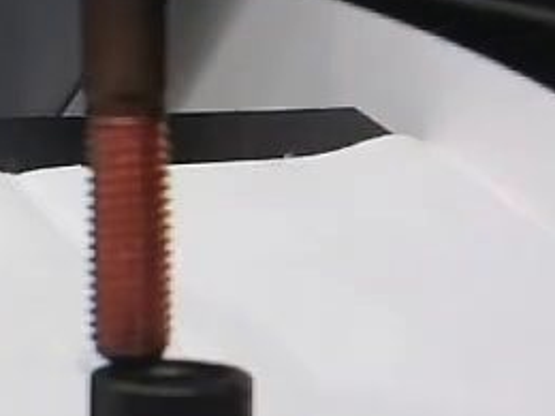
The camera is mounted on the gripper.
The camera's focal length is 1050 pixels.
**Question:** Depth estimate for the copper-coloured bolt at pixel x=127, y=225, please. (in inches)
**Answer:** Maybe 4.5 inches.

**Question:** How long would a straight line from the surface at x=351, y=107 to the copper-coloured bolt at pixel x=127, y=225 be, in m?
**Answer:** Close to 0.779 meters.

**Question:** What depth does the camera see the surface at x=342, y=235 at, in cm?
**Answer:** Roughly 65.3 centimeters.

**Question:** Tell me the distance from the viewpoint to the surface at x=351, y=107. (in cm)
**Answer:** It's about 88.5 centimeters away.

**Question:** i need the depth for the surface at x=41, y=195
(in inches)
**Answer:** The surface at x=41, y=195 sits about 22.2 inches away.

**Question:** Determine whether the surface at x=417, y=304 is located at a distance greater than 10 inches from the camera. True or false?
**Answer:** true

